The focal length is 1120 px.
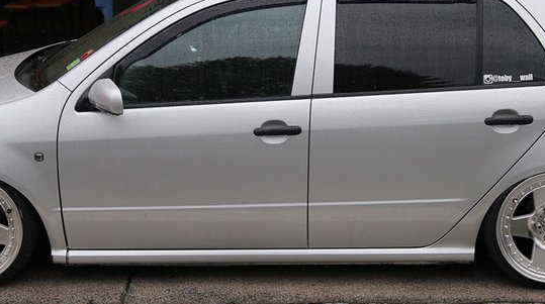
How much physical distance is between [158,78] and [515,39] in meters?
1.70

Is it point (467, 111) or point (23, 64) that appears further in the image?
point (23, 64)

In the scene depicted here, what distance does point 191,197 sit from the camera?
17.5ft

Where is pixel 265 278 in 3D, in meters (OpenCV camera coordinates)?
(-0.04, 0.63, 5.63)

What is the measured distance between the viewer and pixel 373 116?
5.22m

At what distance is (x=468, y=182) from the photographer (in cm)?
528

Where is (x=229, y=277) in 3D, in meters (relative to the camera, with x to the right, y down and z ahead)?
(-0.22, 0.63, 5.65)

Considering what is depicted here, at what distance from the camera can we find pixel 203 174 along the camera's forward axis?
5.29m

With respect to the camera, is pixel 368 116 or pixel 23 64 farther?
pixel 23 64

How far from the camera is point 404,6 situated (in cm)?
537

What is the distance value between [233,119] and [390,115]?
74 centimetres

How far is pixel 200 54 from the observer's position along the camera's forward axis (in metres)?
5.32

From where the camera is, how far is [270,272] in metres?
5.73

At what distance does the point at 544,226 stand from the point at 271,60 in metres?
1.53

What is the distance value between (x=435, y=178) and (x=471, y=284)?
61 cm

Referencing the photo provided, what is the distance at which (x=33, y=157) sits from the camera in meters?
5.28

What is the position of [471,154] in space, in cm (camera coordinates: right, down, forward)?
(93, 1, 523)

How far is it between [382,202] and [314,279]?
1.92 feet

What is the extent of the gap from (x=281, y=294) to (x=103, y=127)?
1168mm

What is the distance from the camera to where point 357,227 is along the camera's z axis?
17.6 feet
